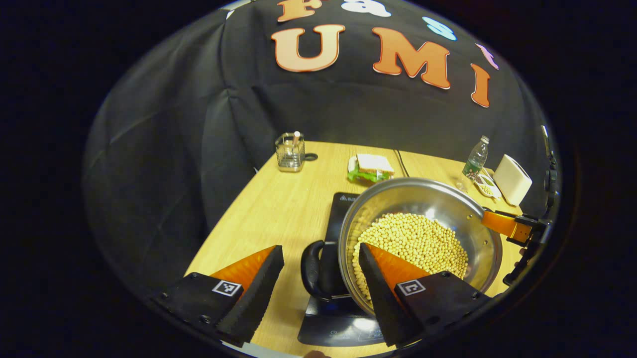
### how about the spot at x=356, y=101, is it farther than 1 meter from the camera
no

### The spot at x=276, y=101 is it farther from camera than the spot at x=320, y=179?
yes

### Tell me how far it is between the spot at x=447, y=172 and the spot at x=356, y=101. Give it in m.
0.526 meters

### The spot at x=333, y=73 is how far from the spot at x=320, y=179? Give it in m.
0.485 meters

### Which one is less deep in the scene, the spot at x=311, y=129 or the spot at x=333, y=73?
the spot at x=333, y=73

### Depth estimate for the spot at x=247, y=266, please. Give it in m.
0.093 meters

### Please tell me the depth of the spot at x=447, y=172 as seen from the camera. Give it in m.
0.526 meters

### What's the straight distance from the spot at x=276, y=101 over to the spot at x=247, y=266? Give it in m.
0.739 meters

